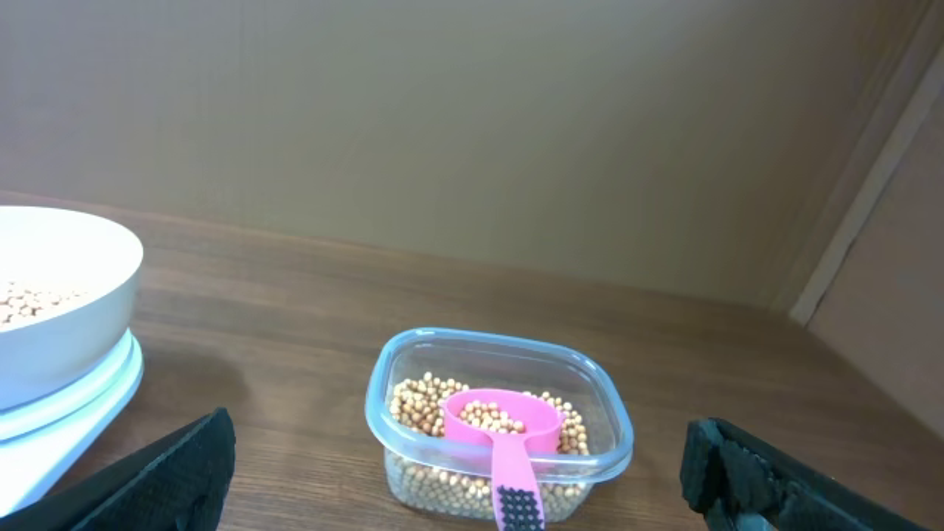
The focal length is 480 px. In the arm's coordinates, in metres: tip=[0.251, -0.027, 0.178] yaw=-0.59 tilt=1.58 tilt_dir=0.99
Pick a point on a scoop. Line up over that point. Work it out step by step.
Scoop: at (516, 493)
Where the gripper would land: below the image
Gap right in the image ≈ 0.041 m
Gap up in the image ≈ 0.078 m
Image right, in the arm's axes = (cos(yaw), sin(yaw)) = (cos(-0.59), sin(-0.59)) = (0.831, -0.556)
Image up, in the arm's axes = (-sin(yaw), cos(yaw)) = (0.556, 0.831)
Move = gap right × image right + gap up × image up = 0.041 × (0.831, -0.556) + 0.078 × (0.556, 0.831) = (0.077, 0.042) m
Goal = tip + move = (0.251, -0.027) + (0.077, 0.042) = (0.328, 0.015) m
Distance to move = √(0.077² + 0.042²) = 0.088 m
Lined up before the move (within 0.02 m)? 0.088 ≥ 0.02, so no
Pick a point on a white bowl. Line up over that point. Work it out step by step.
White bowl: at (67, 248)
Where the gripper would land: below the image
Gap right in the image ≈ -0.274 m
Gap up in the image ≈ 0.239 m
Image right, in the arm's axes = (cos(yaw), sin(yaw)) = (cos(-0.59), sin(-0.59)) = (0.831, -0.556)
Image up, in the arm's axes = (-sin(yaw), cos(yaw)) = (0.556, 0.831)
Move = gap right × image right + gap up × image up = -0.274 × (0.831, -0.556) + 0.239 × (0.556, 0.831) = (-0.095, 0.351) m
Goal = tip + move = (0.251, -0.027) + (-0.095, 0.351) = (0.156, 0.324) m
Distance to move = √((-0.095)² + 0.351²) = 0.364 m
Lined up before the move (within 0.02 m)? 0.364 ≥ 0.02, so no
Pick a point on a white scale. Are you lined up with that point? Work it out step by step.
White scale: at (50, 427)
Where the gripper would land: below the image
Gap right in the image ≈ -0.211 m
Gap up in the image ≈ 0.132 m
Image right, in the arm's axes = (cos(yaw), sin(yaw)) = (cos(-0.59), sin(-0.59)) = (0.831, -0.556)
Image up, in the arm's axes = (-sin(yaw), cos(yaw)) = (0.556, 0.831)
Move = gap right × image right + gap up × image up = -0.211 × (0.831, -0.556) + 0.132 × (0.556, 0.831) = (-0.102, 0.227) m
Goal = tip + move = (0.251, -0.027) + (-0.102, 0.227) = (0.149, 0.200) m
Distance to move = √((-0.102)² + 0.227²) = 0.249 m
Lined up (within 0.02 m)? 0.249 ≥ 0.02, so no
